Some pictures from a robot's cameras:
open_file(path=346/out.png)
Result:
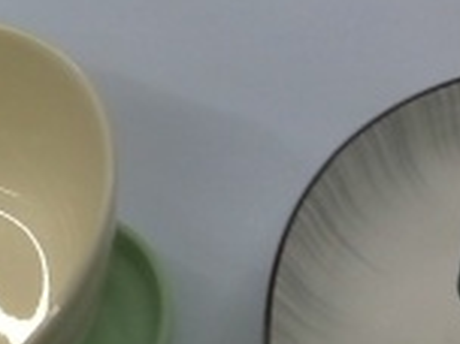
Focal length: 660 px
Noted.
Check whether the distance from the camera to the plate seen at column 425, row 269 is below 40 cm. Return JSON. {"estimate": true}
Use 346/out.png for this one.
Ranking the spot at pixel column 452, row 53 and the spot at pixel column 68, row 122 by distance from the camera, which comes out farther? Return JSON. {"estimate": "spot at pixel column 452, row 53"}
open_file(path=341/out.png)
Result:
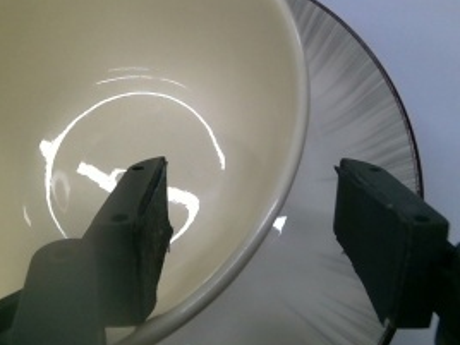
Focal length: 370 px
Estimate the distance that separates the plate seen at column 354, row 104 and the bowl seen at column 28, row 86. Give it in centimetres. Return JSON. {"estimate_cm": 12.1}
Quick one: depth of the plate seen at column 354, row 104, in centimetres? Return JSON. {"estimate_cm": 13.8}
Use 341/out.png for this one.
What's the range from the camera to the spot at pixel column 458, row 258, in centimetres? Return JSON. {"estimate_cm": 6.7}
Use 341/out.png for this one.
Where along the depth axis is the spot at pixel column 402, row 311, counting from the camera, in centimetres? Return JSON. {"estimate_cm": 7.2}
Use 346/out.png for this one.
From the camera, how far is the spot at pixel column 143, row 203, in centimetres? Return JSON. {"estimate_cm": 21.4}
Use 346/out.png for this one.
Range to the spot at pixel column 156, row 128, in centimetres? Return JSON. {"estimate_cm": 23.1}
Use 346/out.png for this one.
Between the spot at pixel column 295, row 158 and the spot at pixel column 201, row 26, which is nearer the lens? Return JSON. {"estimate": "spot at pixel column 295, row 158"}
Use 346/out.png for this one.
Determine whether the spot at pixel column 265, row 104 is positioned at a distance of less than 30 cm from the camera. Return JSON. {"estimate": true}
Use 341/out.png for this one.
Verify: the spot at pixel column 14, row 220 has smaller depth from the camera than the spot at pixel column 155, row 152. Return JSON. {"estimate": true}
